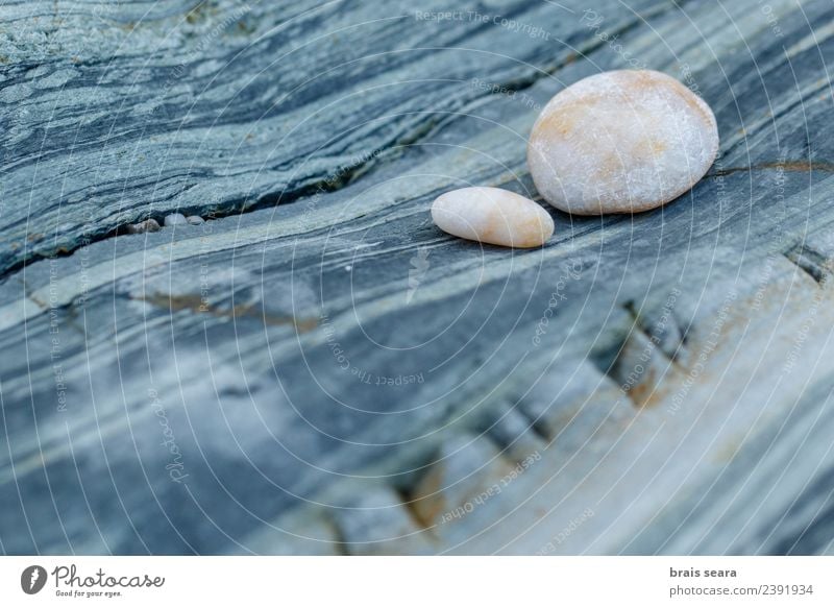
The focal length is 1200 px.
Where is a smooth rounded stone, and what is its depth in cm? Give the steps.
Location: (621, 143)
Edges: (528, 164), (715, 122)
Size in pixels = √((715 - 528)² + (164 - 122)²) = 192 px
Physical size ≈ 5.8 cm
Depth = focal length × physical size / size in pixels = 1200 × 5.8 / 192 = 36.2 cm
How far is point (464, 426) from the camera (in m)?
0.310
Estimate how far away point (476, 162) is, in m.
0.412
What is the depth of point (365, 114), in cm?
43.0
